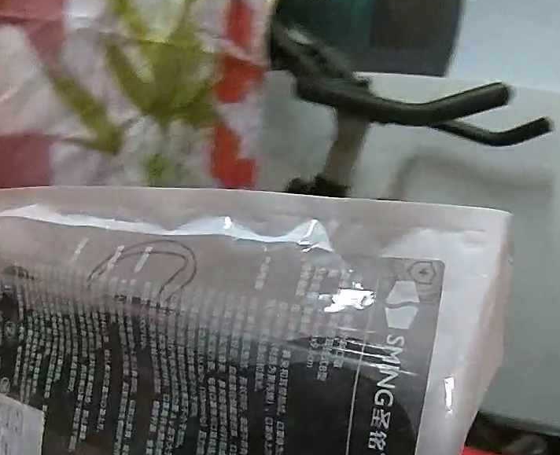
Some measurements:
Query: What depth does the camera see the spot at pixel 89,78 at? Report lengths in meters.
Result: 0.657
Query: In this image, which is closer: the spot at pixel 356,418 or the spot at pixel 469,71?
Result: spot at pixel 356,418
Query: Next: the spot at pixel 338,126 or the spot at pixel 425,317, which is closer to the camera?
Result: spot at pixel 425,317
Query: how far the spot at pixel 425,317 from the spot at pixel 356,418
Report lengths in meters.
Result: 0.031
